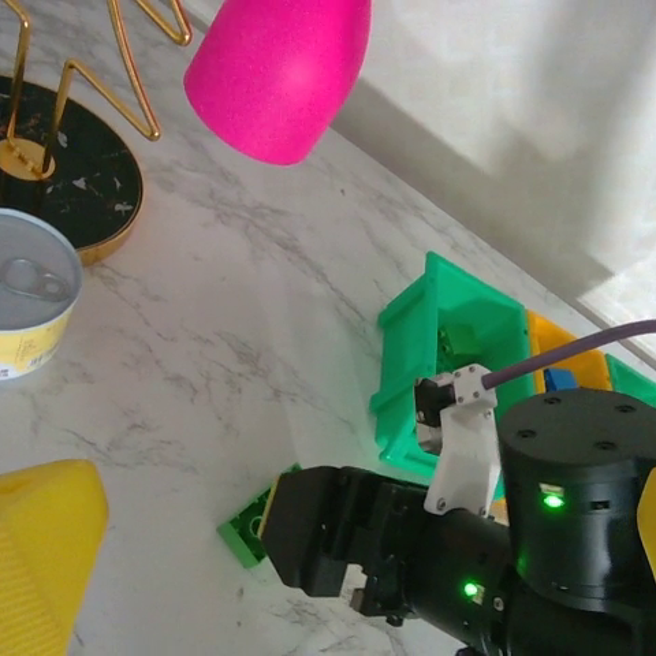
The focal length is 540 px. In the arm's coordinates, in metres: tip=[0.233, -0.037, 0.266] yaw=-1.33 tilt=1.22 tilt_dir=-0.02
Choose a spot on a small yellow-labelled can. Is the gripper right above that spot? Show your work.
Small yellow-labelled can: at (6, 272)
Where the gripper would land: (77, 625)
Error right in the image ≈ -0.093 m
Error up in the image ≈ 0.147 m
Image right, in the arm's axes = (cos(yaw), sin(yaw)) = (cos(-1.33), sin(-1.33)) = (0.238, -0.971)
Image up, in the arm's axes = (-sin(yaw), cos(yaw)) = (0.971, 0.238)
Move = error right * image right + error up * image up = -0.093 * (0.238, -0.971) + 0.147 * (0.971, 0.238) = (0.121, 0.125) m
New position = tip + move = (0.233, -0.037) + (0.121, 0.125) = (0.354, 0.088) m
Length of the move = sqrt(0.121^2 + 0.125^2) = 0.174 m
Lined up (within 0.02 m)? 0.174 >= 0.02, so no
